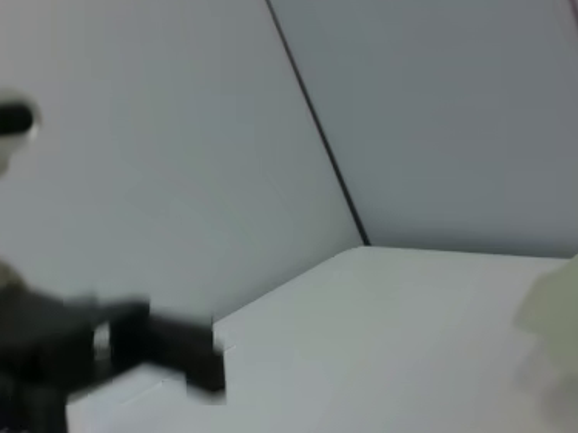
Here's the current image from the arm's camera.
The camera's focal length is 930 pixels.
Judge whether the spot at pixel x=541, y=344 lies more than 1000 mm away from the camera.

No

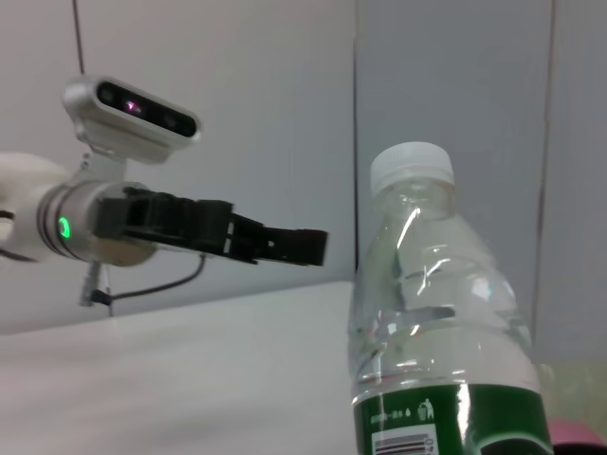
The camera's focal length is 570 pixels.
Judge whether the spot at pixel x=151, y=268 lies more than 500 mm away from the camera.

Yes

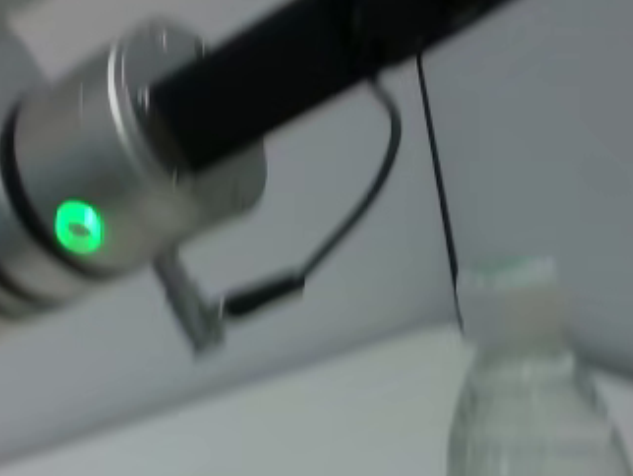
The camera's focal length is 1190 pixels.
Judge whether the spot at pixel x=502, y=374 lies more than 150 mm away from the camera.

Yes

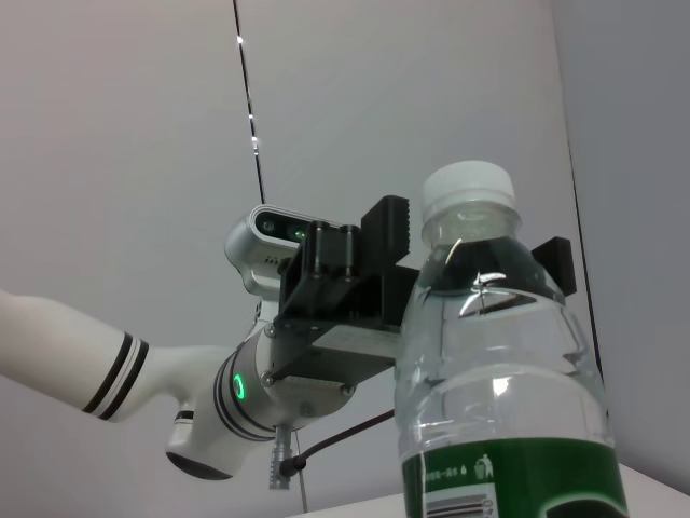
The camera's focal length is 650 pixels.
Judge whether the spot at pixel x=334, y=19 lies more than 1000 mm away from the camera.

No

